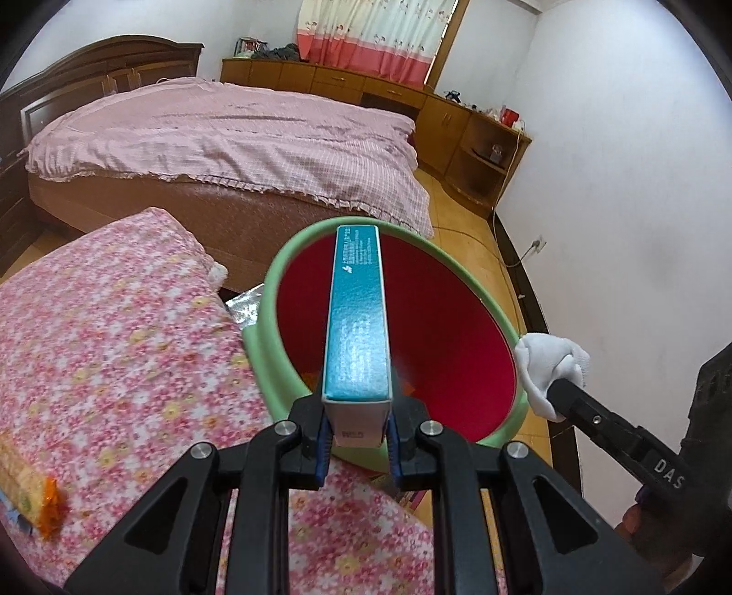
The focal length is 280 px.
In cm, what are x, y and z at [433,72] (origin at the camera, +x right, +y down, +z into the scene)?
(76.1, -249.5, 221.8)

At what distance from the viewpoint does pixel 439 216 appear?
6.184 feet

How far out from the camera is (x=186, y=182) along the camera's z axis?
55.7 cm

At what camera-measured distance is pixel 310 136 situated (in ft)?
2.528

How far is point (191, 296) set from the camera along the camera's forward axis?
0.657ft

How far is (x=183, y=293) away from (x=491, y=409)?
291 millimetres

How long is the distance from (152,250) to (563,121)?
208.6 centimetres

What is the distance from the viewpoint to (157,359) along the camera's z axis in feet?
0.513

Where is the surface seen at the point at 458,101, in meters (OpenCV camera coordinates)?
(0.991, -2.084, 2.239)

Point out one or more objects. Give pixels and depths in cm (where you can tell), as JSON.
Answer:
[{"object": "pink cover", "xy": [229, 137], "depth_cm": 62.5}, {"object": "white cloth ball", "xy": [549, 362], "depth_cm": 14.1}, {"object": "orange wrapper", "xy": [32, 499]}, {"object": "flower-print cushion", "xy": [115, 348]}, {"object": "long teal box", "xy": [359, 316], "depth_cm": 9.2}, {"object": "foil packet", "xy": [245, 307]}]

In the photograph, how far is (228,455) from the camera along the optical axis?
6.6 centimetres

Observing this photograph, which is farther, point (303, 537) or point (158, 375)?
point (158, 375)

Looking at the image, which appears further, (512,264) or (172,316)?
(512,264)

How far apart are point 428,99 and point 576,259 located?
2.118 meters

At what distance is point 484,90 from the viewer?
2165 mm

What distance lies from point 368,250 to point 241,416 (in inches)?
4.88

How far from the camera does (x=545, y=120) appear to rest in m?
1.375

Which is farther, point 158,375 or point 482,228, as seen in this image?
point 482,228
